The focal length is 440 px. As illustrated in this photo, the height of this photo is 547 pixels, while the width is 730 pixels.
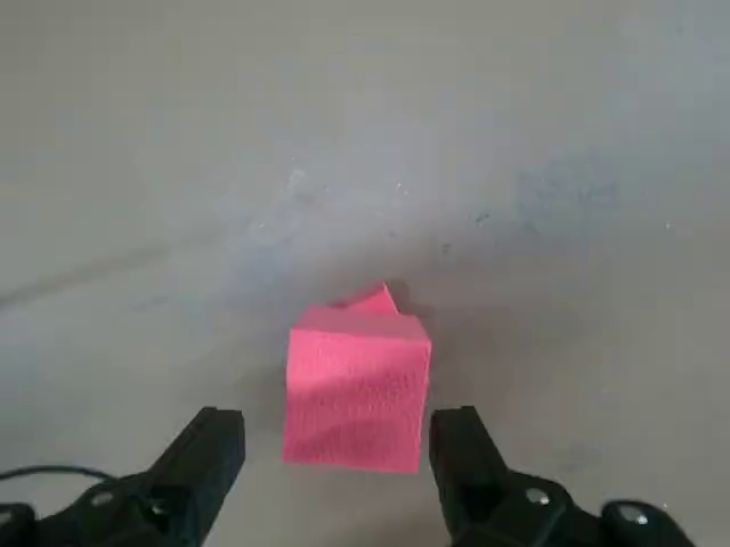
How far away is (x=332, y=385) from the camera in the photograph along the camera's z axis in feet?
0.595

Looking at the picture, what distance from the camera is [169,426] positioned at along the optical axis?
308 mm

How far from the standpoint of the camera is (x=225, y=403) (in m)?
0.307

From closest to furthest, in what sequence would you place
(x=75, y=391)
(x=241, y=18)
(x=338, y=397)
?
(x=338, y=397) < (x=241, y=18) < (x=75, y=391)

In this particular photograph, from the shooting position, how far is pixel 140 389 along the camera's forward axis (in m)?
0.305

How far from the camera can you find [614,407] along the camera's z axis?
12.28 inches

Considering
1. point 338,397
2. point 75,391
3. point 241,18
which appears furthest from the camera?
point 75,391

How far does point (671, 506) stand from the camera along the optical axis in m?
0.319

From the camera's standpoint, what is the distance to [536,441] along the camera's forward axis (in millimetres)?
313

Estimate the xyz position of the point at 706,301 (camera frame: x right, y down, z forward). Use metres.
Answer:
(0.237, 0.016, 0.306)

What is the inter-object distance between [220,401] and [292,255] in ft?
0.374

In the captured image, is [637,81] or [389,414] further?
[637,81]

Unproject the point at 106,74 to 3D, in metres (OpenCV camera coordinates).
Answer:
(-0.171, -0.133, 0.286)

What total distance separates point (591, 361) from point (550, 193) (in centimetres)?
12.2

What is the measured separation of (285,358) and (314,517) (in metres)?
0.119

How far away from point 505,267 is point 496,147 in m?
0.081

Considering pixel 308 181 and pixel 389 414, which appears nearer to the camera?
pixel 389 414

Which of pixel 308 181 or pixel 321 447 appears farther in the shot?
pixel 308 181

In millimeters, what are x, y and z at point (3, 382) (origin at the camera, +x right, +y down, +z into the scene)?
(-252, 72, 303)

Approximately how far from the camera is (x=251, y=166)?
293mm

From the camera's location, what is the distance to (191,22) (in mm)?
284

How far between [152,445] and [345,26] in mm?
314

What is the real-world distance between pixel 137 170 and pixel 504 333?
0.272 metres
